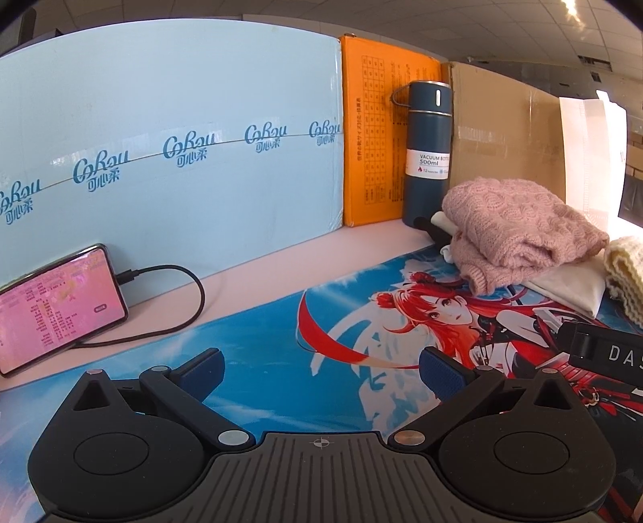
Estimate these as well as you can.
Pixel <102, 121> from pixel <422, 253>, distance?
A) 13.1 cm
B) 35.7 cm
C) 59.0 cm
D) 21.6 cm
B
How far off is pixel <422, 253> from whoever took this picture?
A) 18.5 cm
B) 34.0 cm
B
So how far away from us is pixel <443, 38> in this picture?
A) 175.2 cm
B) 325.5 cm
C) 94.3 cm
B
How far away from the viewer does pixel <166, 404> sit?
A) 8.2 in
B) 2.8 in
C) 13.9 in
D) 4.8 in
B
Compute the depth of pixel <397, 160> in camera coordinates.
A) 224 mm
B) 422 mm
B
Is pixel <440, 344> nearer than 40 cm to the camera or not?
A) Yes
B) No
A
